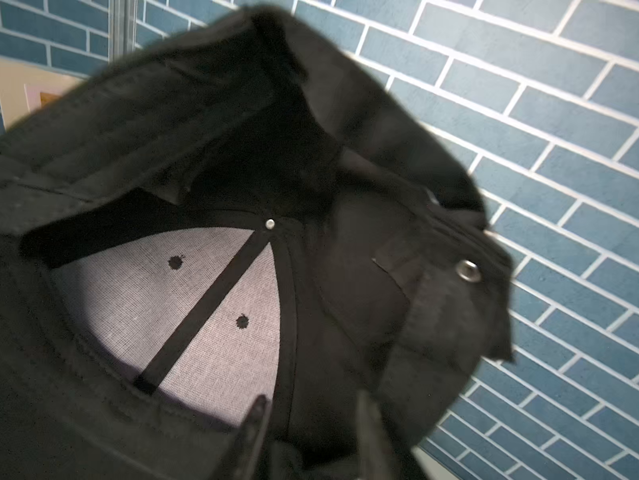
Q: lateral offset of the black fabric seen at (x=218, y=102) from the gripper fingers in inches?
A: 1.3 inches left
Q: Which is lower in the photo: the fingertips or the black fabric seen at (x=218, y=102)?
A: the fingertips
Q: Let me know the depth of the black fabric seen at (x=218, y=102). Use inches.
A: 3.9 inches
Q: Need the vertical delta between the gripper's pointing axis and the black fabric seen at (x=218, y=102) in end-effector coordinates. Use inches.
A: 3.5 inches up
